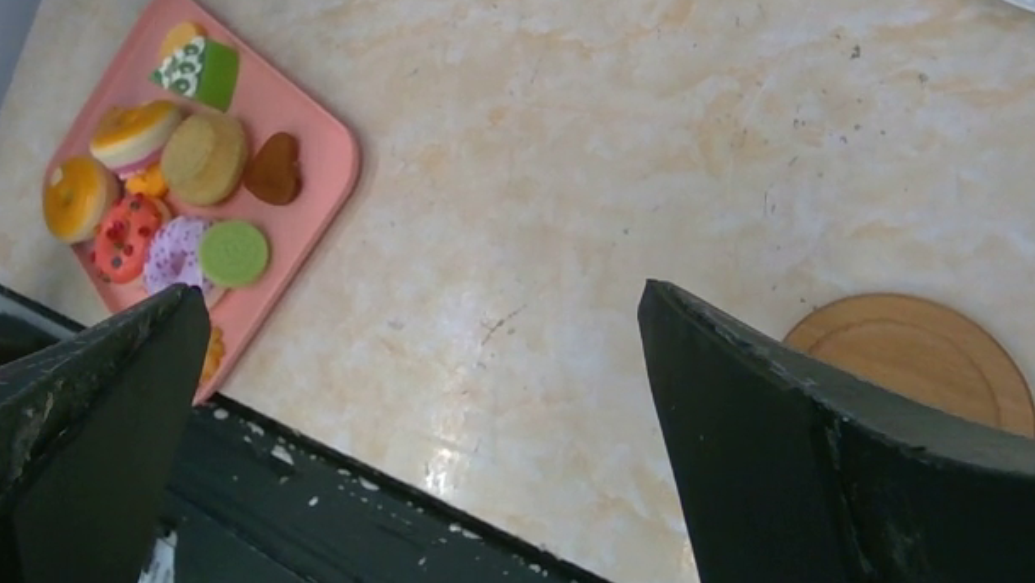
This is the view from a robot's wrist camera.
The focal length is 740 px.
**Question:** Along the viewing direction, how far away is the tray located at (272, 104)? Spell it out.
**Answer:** fifty-two centimetres

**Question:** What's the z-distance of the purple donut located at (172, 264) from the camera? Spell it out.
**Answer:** fifty centimetres

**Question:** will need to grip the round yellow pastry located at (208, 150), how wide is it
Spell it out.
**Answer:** six centimetres

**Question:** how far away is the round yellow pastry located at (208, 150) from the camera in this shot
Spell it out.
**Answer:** forty-nine centimetres

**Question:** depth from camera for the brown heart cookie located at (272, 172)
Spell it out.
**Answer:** forty-nine centimetres

